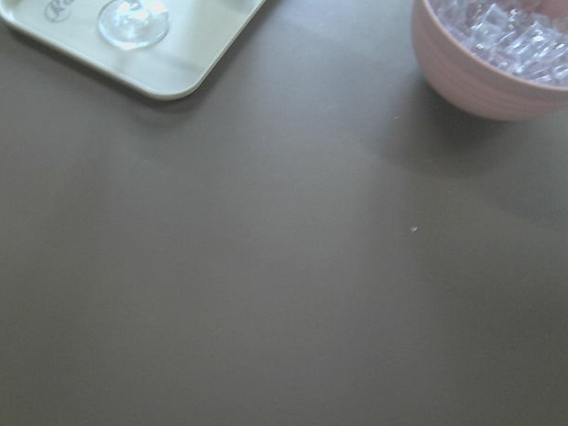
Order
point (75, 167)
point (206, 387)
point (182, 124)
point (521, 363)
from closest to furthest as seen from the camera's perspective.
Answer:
point (206, 387)
point (521, 363)
point (75, 167)
point (182, 124)

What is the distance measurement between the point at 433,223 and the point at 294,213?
4.72 inches

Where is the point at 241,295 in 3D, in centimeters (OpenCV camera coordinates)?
(-3.2, 6.4, 33.6)

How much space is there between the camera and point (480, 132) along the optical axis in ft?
1.35

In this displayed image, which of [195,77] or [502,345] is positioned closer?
[502,345]

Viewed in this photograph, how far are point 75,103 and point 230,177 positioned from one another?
0.16 metres

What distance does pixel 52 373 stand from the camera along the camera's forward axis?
30.3 cm

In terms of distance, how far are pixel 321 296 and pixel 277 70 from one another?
0.22m

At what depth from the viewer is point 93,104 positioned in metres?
0.39

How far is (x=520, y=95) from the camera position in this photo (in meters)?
0.32

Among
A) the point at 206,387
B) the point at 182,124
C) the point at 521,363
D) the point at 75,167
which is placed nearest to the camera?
the point at 206,387

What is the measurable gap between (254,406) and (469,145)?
0.965 feet

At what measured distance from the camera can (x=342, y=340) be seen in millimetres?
329

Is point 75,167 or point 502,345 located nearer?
point 502,345

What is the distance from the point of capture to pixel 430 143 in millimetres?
403

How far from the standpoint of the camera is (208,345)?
0.32 metres

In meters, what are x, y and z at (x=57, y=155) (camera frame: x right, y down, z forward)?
(-0.192, -0.048, 0.368)

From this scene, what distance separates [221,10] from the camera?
440 mm

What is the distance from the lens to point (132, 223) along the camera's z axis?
0.35 m

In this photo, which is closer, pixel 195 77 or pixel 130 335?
pixel 130 335

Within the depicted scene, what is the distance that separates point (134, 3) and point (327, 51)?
19.9 centimetres

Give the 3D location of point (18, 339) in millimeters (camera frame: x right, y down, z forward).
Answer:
(-190, 90, 309)

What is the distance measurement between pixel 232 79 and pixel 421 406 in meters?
0.32
